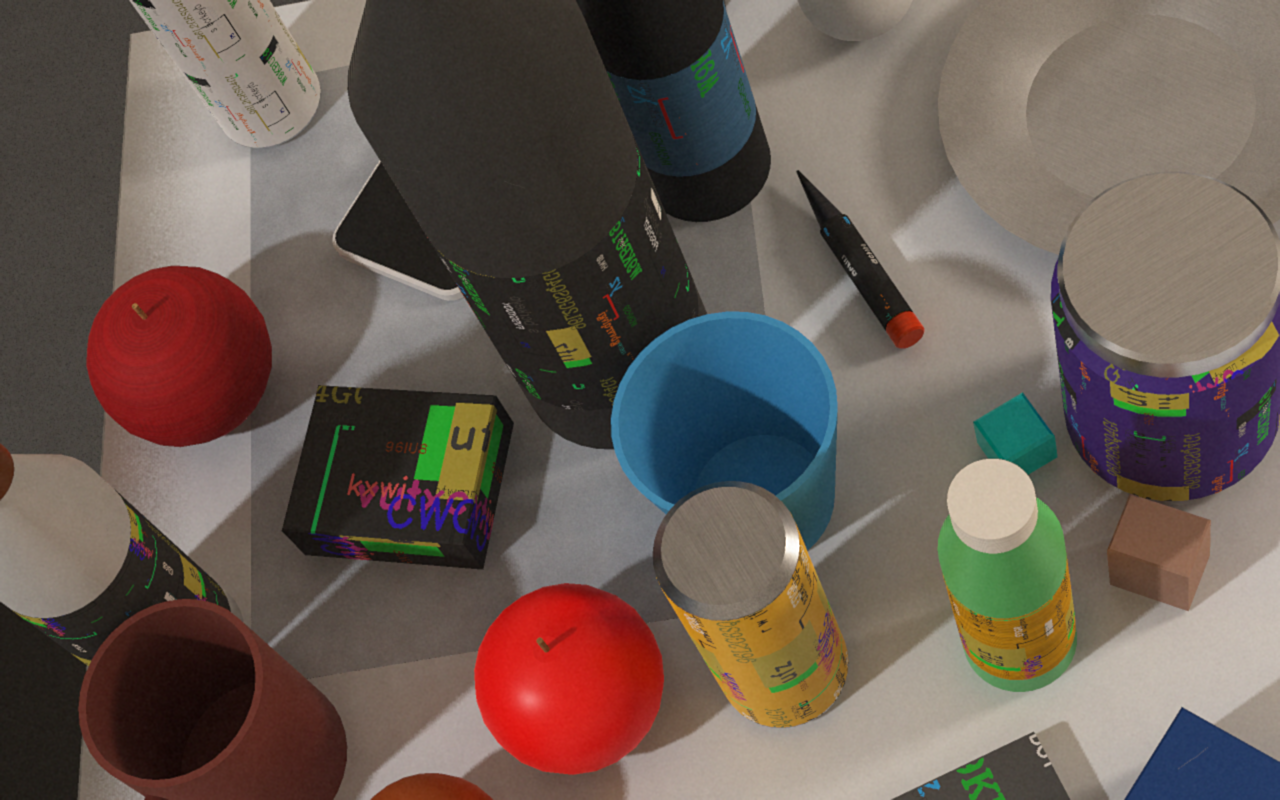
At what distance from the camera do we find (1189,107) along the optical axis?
94.6 centimetres

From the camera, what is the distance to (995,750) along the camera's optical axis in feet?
2.732

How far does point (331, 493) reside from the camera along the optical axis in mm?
928

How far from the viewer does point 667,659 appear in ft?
2.928

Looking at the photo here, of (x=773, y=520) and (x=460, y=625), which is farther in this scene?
(x=460, y=625)

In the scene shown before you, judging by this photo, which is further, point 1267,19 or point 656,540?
point 1267,19

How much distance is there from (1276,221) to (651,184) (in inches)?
10.53

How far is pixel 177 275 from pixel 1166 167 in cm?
43.4

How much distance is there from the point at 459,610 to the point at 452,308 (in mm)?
149

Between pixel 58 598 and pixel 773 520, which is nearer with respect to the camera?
pixel 773 520

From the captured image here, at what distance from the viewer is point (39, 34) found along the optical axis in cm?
238.0

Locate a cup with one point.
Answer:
[731, 415]

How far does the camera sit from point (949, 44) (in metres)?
0.993

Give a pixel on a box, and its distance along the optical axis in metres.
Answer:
(399, 476), 0.924 metres

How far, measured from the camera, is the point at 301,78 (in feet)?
3.393

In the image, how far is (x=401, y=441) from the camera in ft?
3.056

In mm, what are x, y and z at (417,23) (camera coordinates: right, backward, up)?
(-73, -706, 123)

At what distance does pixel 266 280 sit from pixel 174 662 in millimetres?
214

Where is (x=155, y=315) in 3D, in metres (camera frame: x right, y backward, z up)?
(-0.210, -0.934, 0.037)
